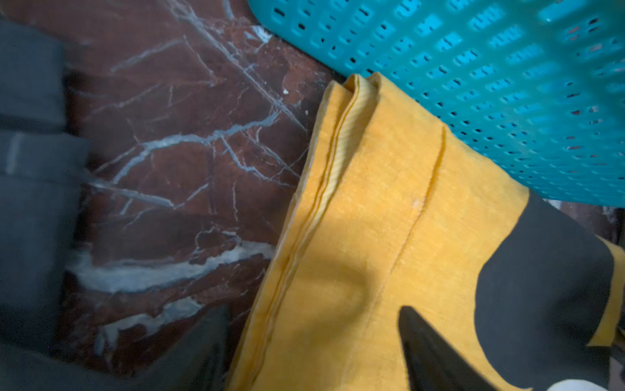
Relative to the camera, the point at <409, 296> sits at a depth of 12.2 cm.
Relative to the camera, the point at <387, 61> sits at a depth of 11.0 cm.
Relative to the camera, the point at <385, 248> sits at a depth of 10.4 cm.
